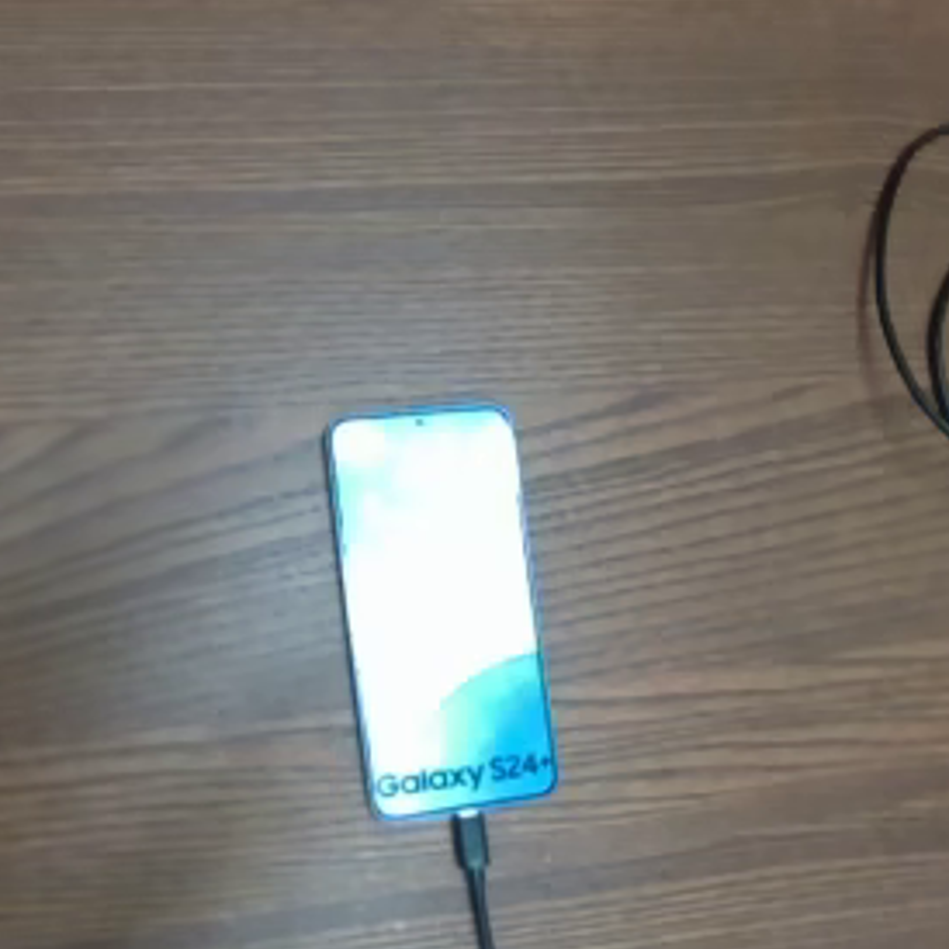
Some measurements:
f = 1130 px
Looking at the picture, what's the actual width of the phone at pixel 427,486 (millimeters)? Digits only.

73

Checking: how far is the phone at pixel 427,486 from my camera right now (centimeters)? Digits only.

44.7

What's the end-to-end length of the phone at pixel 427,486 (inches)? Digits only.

6.2

